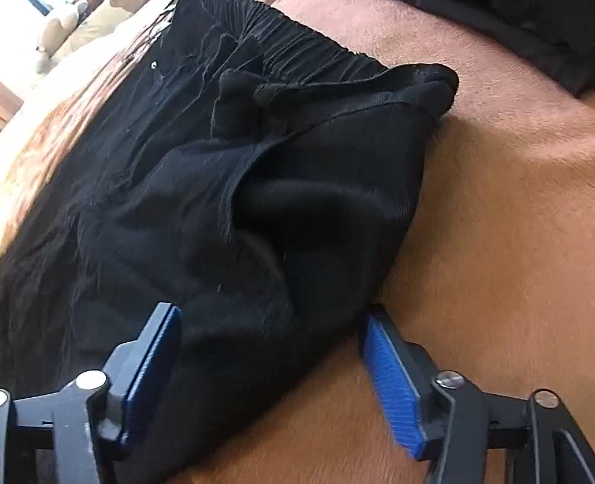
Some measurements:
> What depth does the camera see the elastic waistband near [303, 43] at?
19.4 centimetres
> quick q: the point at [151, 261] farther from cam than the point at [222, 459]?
Yep
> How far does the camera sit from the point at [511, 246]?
11.5 centimetres
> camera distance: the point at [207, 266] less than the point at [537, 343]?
Nope
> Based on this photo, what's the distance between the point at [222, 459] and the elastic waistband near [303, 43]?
22.0 centimetres
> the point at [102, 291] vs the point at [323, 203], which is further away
The point at [102, 291]
